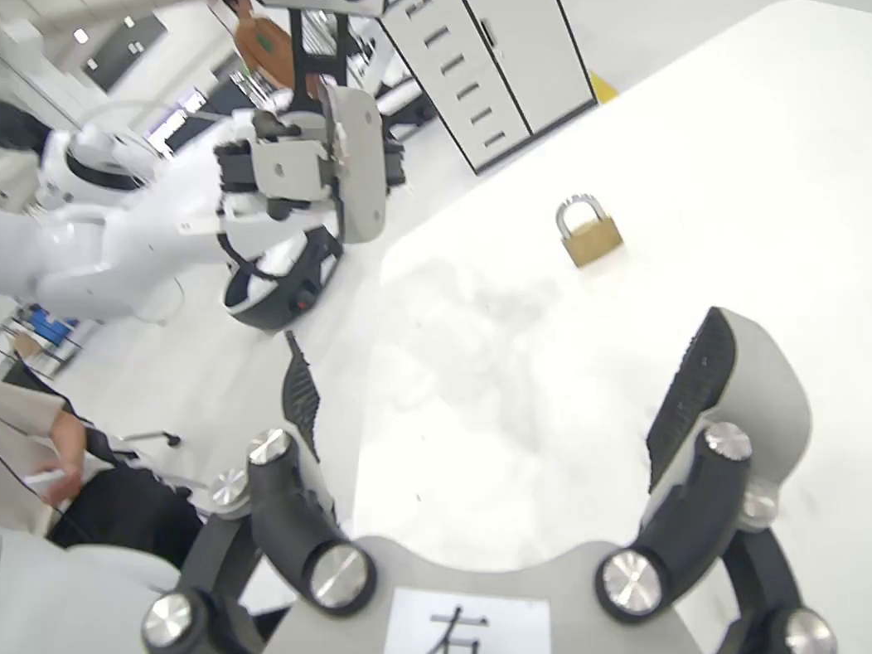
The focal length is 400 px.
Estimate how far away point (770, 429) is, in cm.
7.4
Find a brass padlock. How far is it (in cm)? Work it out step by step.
Location: (595, 239)
Opposite edges: (562, 240), (606, 215)
Apparent size = sqrt((606 - 562)**2 + (240 - 215)**2) = 51 px
Physical size ~ 3.9 cm
Distance from the camera = focal length * physical size / apparent size = 400 * 3.9 / 51 = 30.6 cm
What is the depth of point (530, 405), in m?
0.28
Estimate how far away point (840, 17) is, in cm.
34.7
